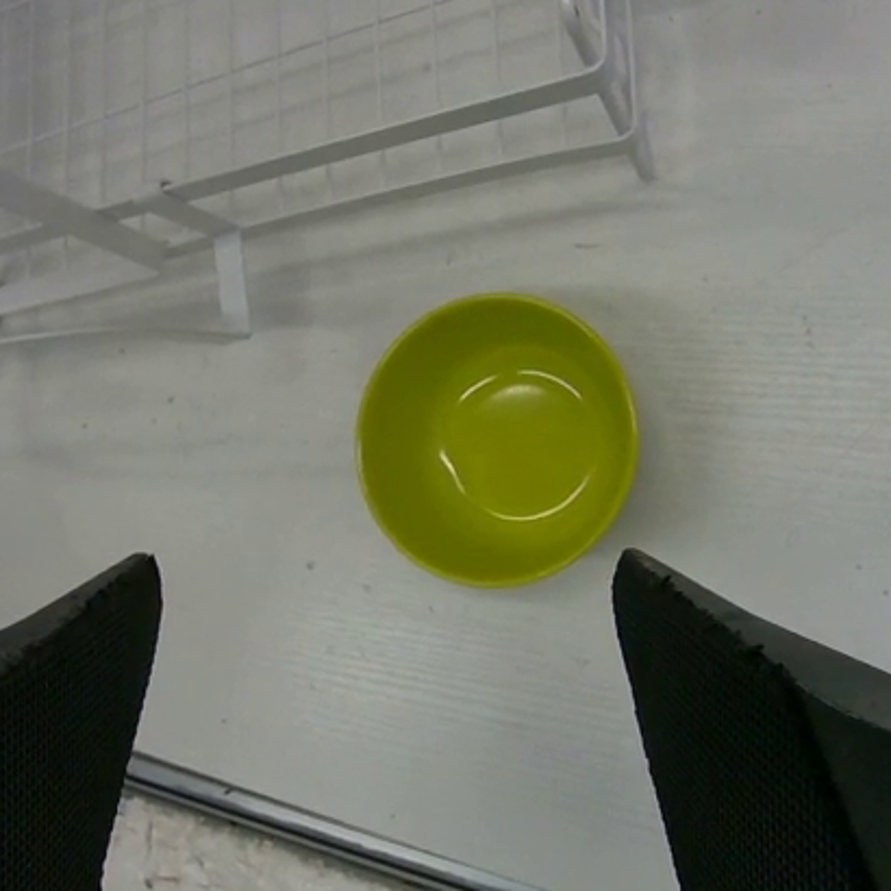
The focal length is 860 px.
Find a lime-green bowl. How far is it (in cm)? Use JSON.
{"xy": [496, 411], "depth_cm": 36.7}
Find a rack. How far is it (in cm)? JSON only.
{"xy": [168, 90], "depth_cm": 47.6}
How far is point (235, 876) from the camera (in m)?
0.409
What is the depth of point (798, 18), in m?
0.338
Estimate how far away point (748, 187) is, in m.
0.342
